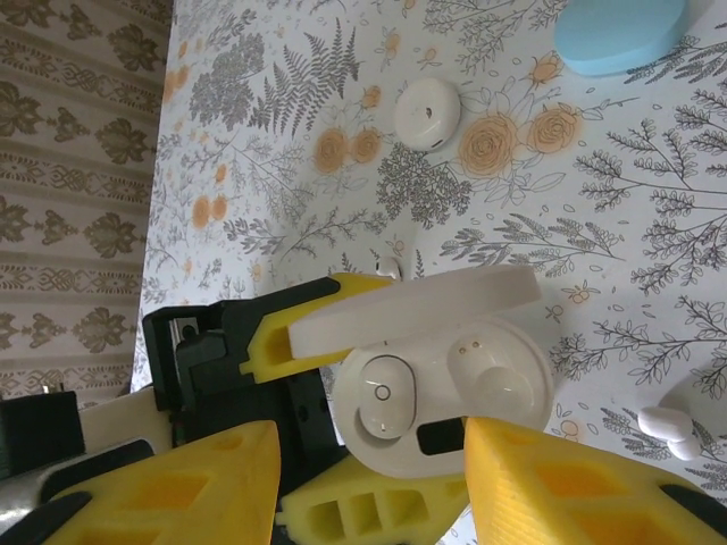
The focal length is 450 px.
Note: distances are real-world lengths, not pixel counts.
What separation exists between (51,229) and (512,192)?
61.7cm

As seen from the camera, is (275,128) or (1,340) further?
(1,340)

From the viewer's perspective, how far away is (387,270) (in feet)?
1.055

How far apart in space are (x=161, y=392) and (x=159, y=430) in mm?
12

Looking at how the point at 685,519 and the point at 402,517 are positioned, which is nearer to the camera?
the point at 685,519

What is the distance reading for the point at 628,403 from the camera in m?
0.223

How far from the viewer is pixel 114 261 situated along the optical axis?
66.2 cm

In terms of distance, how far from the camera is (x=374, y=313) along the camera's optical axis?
0.089 m

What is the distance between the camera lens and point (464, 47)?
11.93 inches

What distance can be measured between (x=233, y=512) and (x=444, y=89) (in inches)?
11.12

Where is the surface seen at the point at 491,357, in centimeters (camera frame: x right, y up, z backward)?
(3.2, -2.2, -11.5)

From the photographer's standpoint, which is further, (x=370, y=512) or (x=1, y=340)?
(x=1, y=340)

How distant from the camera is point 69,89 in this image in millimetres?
605

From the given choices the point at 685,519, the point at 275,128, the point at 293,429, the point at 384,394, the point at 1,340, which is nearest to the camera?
the point at 685,519

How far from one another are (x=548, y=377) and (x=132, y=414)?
125mm

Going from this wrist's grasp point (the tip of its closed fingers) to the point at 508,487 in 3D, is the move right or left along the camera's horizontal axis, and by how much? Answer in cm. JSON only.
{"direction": "right", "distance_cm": 2.1}

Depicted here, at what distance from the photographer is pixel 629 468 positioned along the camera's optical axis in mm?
68

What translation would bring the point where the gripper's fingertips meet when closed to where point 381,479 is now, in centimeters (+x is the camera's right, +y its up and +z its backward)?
(0.3, -2.2, -3.0)

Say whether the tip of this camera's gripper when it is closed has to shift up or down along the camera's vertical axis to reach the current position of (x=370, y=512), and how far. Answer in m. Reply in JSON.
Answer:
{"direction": "down", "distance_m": 0.033}

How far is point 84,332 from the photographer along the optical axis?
2.095ft

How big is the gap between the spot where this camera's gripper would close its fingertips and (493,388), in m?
0.038

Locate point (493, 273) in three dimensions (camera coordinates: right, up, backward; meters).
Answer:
(0.025, 0.000, -0.089)

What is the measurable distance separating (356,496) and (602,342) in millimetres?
170

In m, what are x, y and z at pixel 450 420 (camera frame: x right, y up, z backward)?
(0.022, -0.038, -0.115)

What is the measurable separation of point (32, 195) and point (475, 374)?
677 millimetres

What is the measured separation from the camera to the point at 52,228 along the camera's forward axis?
1.976ft

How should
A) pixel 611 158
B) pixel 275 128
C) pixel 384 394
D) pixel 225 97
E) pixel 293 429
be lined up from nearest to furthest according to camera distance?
pixel 384 394 → pixel 293 429 → pixel 611 158 → pixel 275 128 → pixel 225 97
